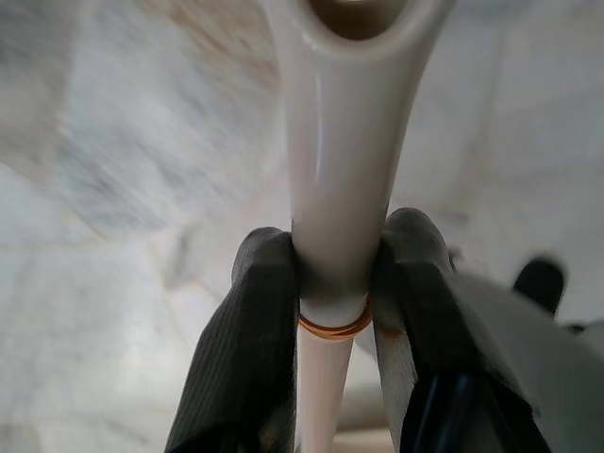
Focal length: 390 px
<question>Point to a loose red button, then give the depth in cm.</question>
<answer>not in view</answer>
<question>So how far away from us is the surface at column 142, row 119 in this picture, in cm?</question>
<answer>57.0 cm</answer>
